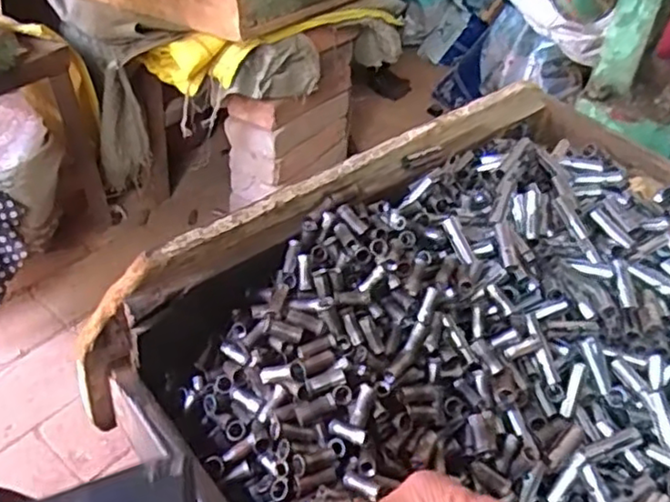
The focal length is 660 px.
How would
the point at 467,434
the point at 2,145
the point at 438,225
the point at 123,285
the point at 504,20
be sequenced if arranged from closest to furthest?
the point at 123,285
the point at 467,434
the point at 438,225
the point at 2,145
the point at 504,20

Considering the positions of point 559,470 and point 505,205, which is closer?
point 559,470

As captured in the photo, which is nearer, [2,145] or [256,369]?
[256,369]

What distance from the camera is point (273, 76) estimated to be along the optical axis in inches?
40.76

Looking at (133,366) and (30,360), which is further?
(30,360)

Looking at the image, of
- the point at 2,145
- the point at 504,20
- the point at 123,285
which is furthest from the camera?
the point at 504,20

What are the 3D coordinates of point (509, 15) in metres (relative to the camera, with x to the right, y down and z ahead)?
(0.412, -0.563, 1.533)

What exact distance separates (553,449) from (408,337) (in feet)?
0.388

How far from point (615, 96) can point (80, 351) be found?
2.201ft

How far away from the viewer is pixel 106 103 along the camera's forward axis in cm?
112.1

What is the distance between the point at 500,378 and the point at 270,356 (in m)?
0.157

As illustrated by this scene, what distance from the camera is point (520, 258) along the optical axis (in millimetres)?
513

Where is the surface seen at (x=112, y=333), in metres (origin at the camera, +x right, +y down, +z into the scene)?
(-0.146, 0.051, 0.437)

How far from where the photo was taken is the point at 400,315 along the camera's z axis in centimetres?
46.9

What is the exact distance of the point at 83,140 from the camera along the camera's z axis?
1.180 m

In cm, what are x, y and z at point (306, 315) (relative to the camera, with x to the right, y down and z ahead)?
(-2.0, 4.0, 45.3)

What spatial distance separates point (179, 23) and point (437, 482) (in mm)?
857

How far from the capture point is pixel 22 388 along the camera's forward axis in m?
0.980

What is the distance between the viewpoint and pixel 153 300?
42.4 centimetres

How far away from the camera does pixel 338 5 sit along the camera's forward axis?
41.82 inches

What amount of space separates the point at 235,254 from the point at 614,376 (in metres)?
0.283

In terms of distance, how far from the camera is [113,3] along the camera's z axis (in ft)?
3.469

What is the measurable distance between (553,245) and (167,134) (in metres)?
0.868
